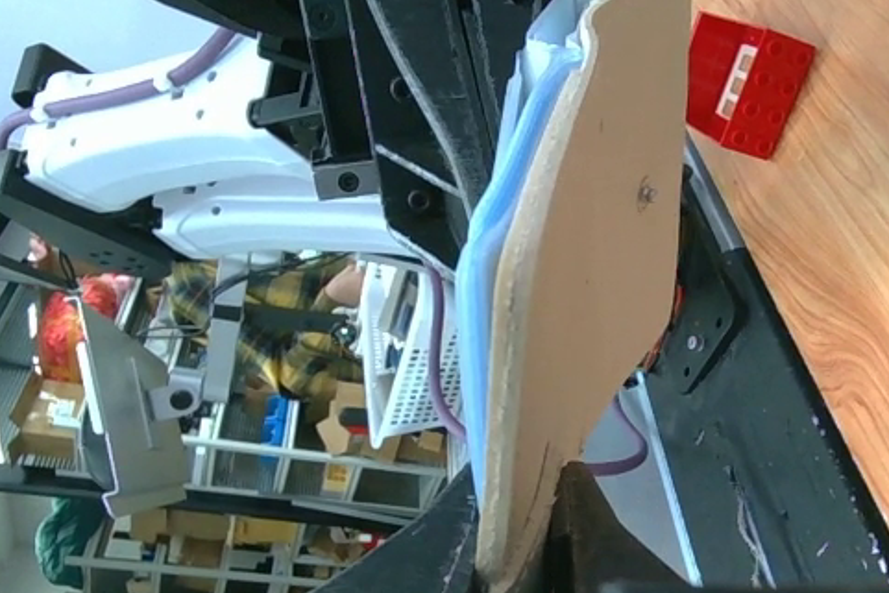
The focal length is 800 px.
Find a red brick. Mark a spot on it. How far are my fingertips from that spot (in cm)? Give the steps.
Where the fingertips would meet: pixel (531, 468), depth ≈ 14.9 cm
Red brick: pixel (749, 84), depth ≈ 42.5 cm
Forward = object depth - fingertip depth = 42.5 - 14.9 = 27.6 cm
Right of the fingertips ≈ 10.6 cm
Down from the fingertips ≈ -17.3 cm
Distance = sqrt(forward^2 + right^2 + down^2) = sqrt(27.6^2 + 10.6^2 + (-17.3)^2) = 34.3 cm
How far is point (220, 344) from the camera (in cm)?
87.2
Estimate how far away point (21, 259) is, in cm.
75.3
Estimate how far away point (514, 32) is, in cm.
17.6
